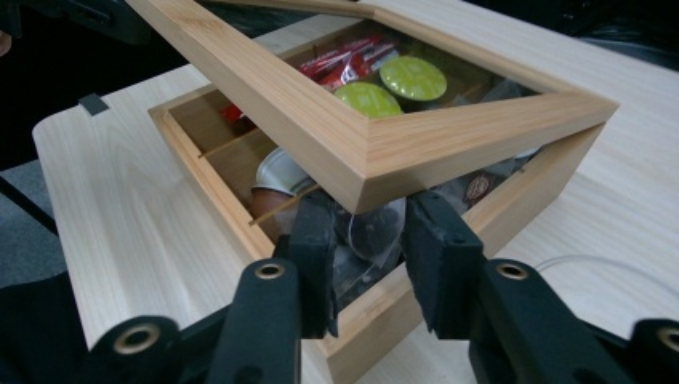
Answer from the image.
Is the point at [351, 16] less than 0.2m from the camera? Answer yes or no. no
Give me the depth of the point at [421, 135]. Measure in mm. The camera is 108mm from the point at [421, 135].
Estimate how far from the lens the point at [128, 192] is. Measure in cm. Approximately 30.9cm.
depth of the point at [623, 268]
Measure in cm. It's roughly 23.8cm from the lens.
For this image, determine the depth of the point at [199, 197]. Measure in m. About 0.286m.
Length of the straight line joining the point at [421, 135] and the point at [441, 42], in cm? About 22.1cm apart.
